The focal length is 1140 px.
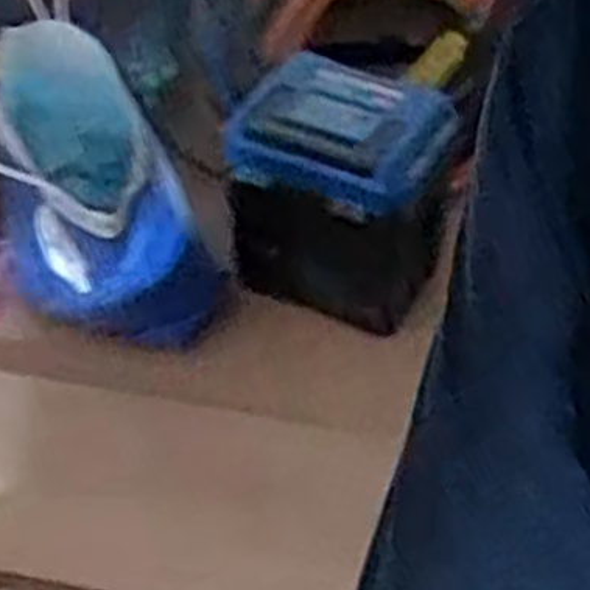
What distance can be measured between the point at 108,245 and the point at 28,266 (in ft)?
0.692

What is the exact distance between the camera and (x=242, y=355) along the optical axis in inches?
45.11

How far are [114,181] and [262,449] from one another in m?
0.278

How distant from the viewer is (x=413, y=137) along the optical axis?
1046mm

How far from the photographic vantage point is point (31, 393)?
1084mm

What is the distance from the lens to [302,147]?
105.9 centimetres

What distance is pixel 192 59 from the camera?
1423mm

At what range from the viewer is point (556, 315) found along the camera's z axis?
0.831 ft

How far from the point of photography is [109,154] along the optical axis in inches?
40.68

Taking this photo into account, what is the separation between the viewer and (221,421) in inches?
42.19

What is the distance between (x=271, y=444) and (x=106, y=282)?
0.678 ft

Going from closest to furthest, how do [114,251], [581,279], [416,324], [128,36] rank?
[581,279]
[114,251]
[416,324]
[128,36]

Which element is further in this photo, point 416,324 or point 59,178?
point 416,324

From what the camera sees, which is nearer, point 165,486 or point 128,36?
point 165,486

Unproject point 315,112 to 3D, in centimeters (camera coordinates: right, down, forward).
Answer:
(1.9, -17.4, 109.0)

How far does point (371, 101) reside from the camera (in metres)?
1.089

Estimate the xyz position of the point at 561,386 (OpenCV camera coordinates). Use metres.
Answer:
(0.061, 0.021, 0.259)

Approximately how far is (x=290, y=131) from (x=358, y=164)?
8.0 centimetres

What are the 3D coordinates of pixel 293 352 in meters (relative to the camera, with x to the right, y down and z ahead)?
(-0.001, 0.057, 1.134)

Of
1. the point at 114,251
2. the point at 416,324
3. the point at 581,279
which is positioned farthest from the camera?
the point at 416,324

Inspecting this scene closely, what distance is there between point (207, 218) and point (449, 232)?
0.254m

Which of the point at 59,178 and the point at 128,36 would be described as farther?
the point at 128,36

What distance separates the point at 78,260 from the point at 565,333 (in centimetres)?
80.7
